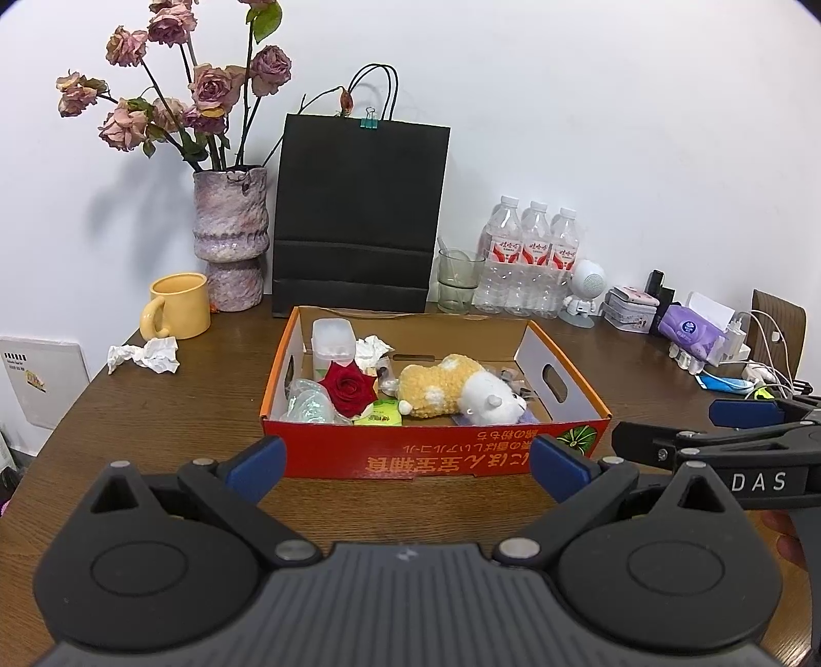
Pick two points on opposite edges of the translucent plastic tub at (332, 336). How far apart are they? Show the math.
Real size ≈ 4.5 cm
Edges: (312, 350), (355, 348)
Size in pixels = √((355 − 312)² + (350 − 348)²) = 43 px
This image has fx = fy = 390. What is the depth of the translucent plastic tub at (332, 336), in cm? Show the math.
Depth = focal length × real size ÷ size in pixels = 390 × 4.5 ÷ 43 = 40.8 cm
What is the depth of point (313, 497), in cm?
31.2
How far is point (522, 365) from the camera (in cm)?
54.7
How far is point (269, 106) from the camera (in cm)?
55.2
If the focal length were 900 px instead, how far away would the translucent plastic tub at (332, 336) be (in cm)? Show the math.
Depth = focal length × real size ÷ size in pixels = 900 × 4.5 ÷ 43 = 94.2 cm
